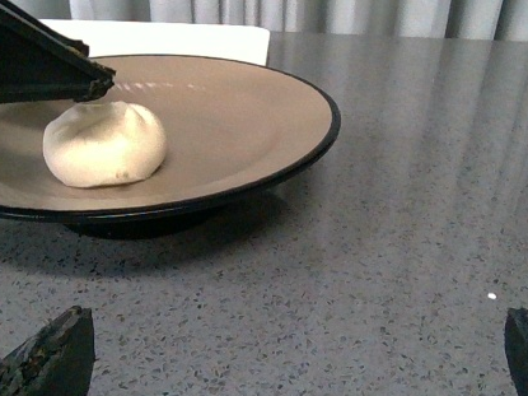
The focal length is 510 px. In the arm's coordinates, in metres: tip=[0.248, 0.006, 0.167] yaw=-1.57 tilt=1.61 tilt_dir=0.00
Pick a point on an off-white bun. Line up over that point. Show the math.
Off-white bun: at (101, 144)
Spot straight below the gripper: below the picture
Gap right in the picture ~ -0.076 m
Gap up in the picture ~ 0.143 m
Picture right, in the arm's axes = (cos(yaw), sin(yaw)) = (cos(-1.57), sin(-1.57)) = (0.001, -1.000)
Picture up, in the arm's axes = (-sin(yaw), cos(yaw)) = (1.000, 0.001)
Move = gap right * picture right + gap up * picture up = -0.076 * (0.001, -1.000) + 0.143 * (1.000, 0.001) = (0.143, 0.076) m
Target = tip + move = (0.248, 0.006) + (0.143, 0.076) = (0.391, 0.082) m
Distance to move = sqrt(0.143**2 + 0.076**2) = 0.162 m
Lined up to begin with (within 0.02 m)? 0.162 >= 0.02, so no
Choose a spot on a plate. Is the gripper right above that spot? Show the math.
Plate: at (248, 125)
Spot straight below the gripper: below the picture
Gap right in the picture ~ -0.008 m
Gap up in the picture ~ 0.219 m
Picture right, in the arm's axes = (cos(yaw), sin(yaw)) = (cos(-1.57), sin(-1.57)) = (0.001, -1.000)
Picture up, in the arm's axes = (-sin(yaw), cos(yaw)) = (1.000, 0.001)
Move = gap right * picture right + gap up * picture up = -0.008 * (0.001, -1.000) + 0.219 * (1.000, 0.001) = (0.219, 0.008) m
Target = tip + move = (0.248, 0.006) + (0.219, 0.008) = (0.467, 0.014) m
Distance to move = sqrt(0.219**2 + 0.008**2) = 0.219 m
Lined up (within 0.02 m)? 0.219 >= 0.02, so no
